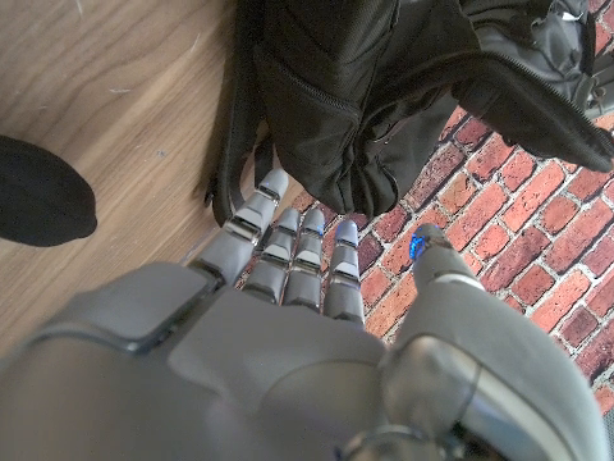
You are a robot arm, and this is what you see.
How far is the spot at pixel (476, 131) from me, looking through this camera? A rough figure will do. Spell it out.
twenty-seven inches
From this vantage point, how far off is the spot at pixel (179, 83)? A rough figure will do. Spell it out.
nine inches
Checking: how far is the spot at pixel (186, 243) from my camera right now? A rough figure will do. Spell it out.
eighteen inches
Compute the depth of the spot at pixel (118, 229) in camera coordinates. A rough figure will do. Spell it out.
twelve inches
Estimate the camera's range to the spot at pixel (555, 338). A rough figure will do. Spell it out.
twenty-four inches
I'm trying to tell which is farther from the camera, the spot at pixel (435, 54) or the spot at pixel (166, 222).
the spot at pixel (166, 222)
I'm wondering how far the spot at pixel (166, 222) is from the spot at pixel (476, 131). A rough figure will do. Spell it out.
twenty-eight inches
